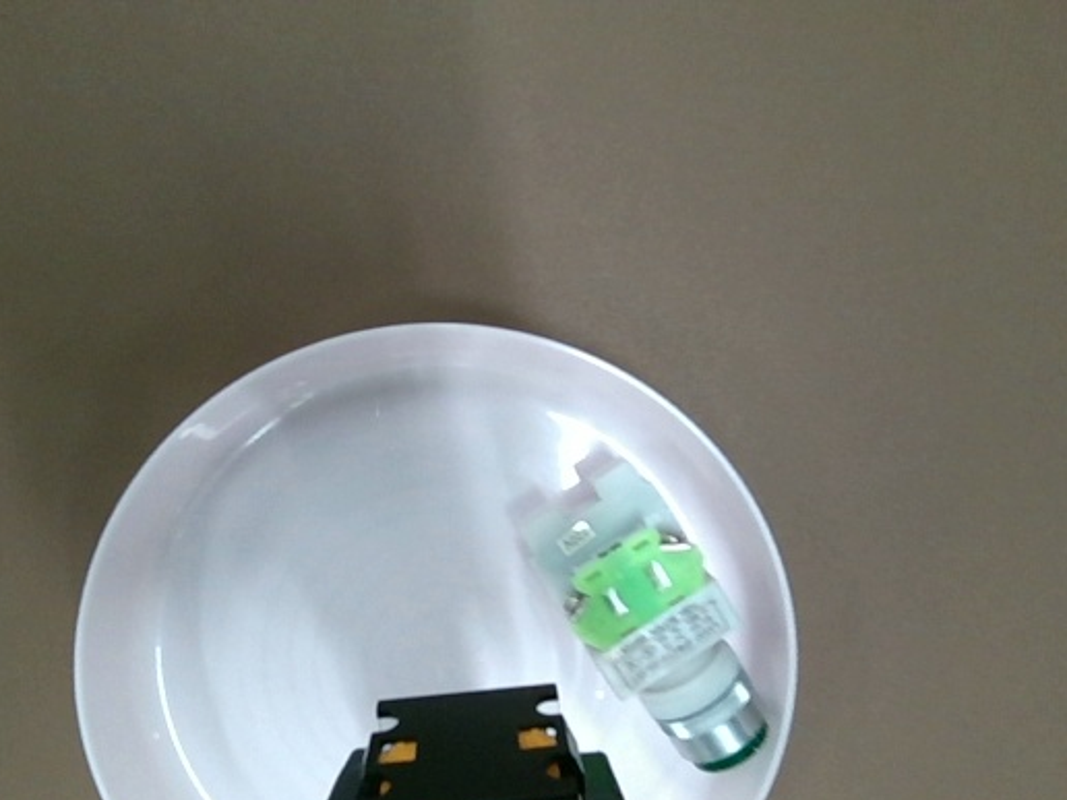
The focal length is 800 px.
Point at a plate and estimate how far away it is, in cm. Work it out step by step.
Location: (307, 563)
Opposite edges: (79, 621), (785, 577)
Size in the image = √((785 − 79)² + (621 − 577)²) = 707 px
Real size ≈ 17.7 cm
Distance = focal length × real size / size in the image = 800 × 17.7 / 707 = 20.0 cm
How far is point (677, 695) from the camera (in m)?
0.200
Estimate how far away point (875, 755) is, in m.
0.238
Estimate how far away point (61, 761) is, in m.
0.219
